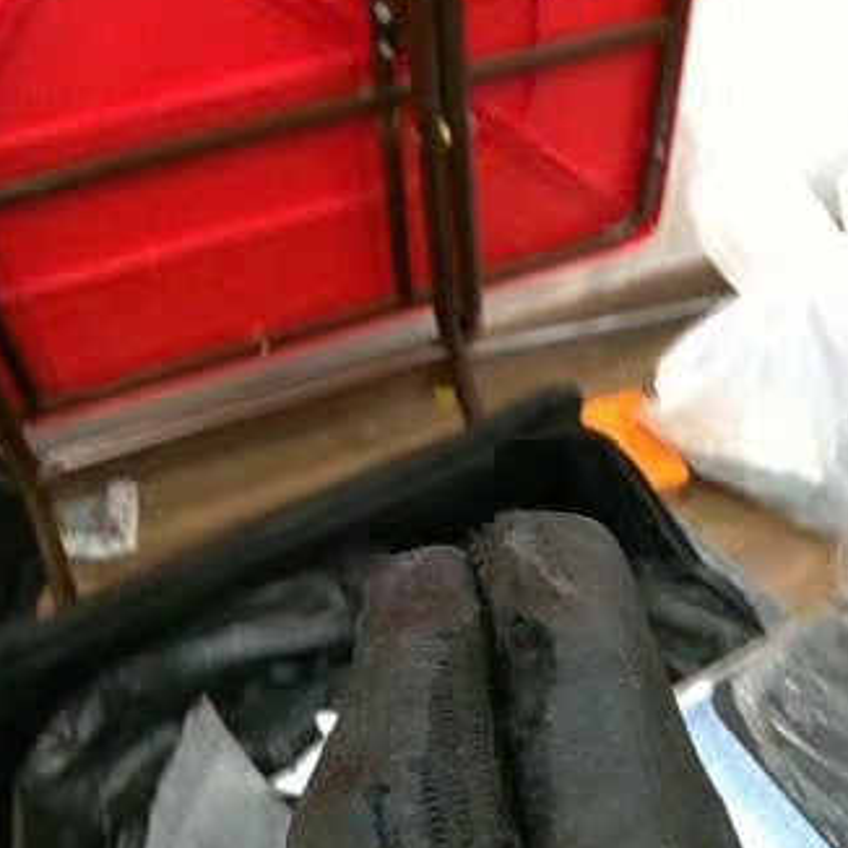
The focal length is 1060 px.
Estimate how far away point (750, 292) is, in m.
0.982
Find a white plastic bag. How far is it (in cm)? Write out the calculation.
Position in the image: (789, 396)
Opposite edges: (786, 178), (795, 518)
Size in pixels = √((795 − 786)² + (518 − 178)²) = 340 px
True size ≈ 32.1 cm
Depth = focal length × true size ÷ size in pixels = 1060 × 32.1 ÷ 340 = 100.1 cm
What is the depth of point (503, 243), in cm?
97.7
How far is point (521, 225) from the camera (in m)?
0.970
